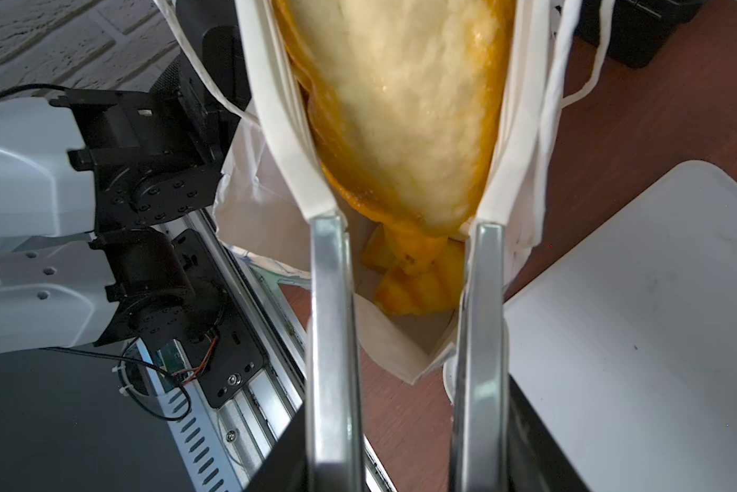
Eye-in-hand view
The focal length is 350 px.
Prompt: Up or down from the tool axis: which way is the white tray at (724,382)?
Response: You'd move down.

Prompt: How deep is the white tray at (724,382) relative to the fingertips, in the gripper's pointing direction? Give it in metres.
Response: 0.165 metres forward.

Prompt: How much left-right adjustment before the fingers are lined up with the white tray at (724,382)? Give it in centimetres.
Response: Just about 28.9 centimetres right.

